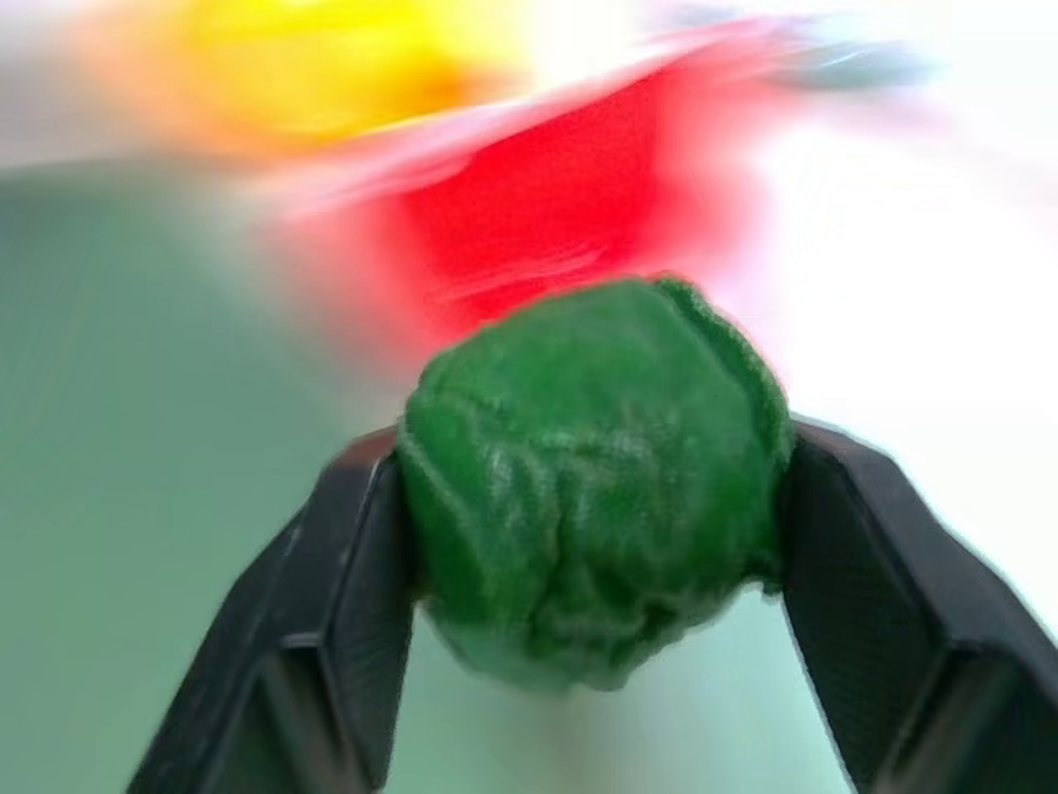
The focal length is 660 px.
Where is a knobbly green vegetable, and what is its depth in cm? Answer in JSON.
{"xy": [594, 472], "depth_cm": 7.4}
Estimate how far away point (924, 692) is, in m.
0.061
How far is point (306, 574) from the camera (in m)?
0.063
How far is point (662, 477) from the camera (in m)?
0.075
